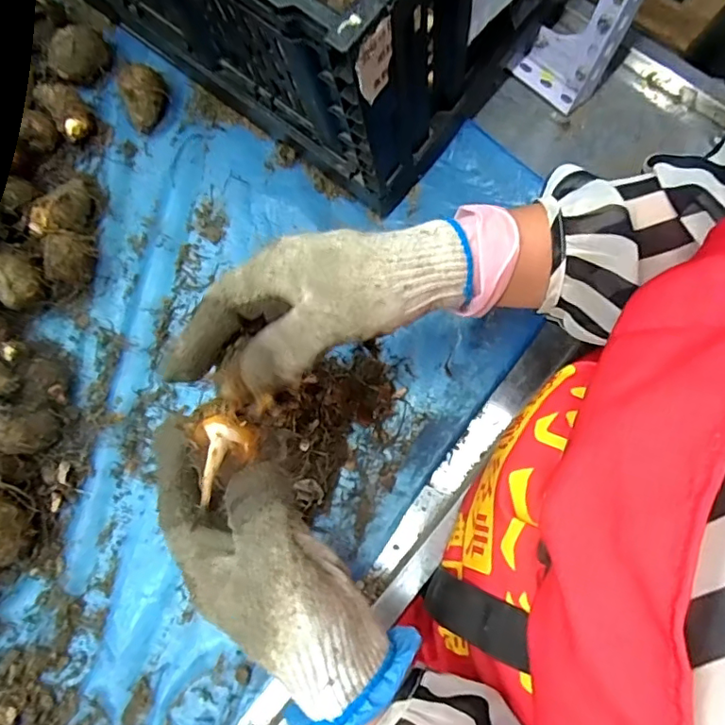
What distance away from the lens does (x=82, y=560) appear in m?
0.43

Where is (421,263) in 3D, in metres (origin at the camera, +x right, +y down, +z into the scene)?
(0.031, -0.053, 0.290)

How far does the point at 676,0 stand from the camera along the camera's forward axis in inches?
50.22

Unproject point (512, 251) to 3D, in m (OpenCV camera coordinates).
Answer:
(0.082, -0.061, 0.298)

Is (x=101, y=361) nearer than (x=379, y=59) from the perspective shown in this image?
No

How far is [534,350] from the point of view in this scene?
457mm

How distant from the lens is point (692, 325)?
0.22 m

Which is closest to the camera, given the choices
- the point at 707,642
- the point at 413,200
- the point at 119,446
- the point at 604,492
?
the point at 707,642

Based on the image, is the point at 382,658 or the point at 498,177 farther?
the point at 498,177

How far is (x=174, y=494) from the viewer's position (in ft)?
0.93

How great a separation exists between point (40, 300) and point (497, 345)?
1.273 feet

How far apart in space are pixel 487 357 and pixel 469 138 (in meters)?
0.21

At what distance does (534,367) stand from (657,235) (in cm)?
17.7

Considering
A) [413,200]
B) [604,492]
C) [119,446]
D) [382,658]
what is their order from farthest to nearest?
1. [413,200]
2. [119,446]
3. [382,658]
4. [604,492]

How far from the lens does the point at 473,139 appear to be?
0.50 meters

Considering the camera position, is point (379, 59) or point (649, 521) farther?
point (379, 59)

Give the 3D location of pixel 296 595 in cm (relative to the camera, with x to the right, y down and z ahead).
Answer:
(-3.2, 11.3, 26.4)

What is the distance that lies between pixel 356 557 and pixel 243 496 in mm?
178

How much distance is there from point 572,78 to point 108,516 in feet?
1.86

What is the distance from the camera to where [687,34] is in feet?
4.32

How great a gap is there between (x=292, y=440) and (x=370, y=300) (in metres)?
0.18

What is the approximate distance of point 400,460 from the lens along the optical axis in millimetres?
440

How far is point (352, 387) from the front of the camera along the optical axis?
0.44 m
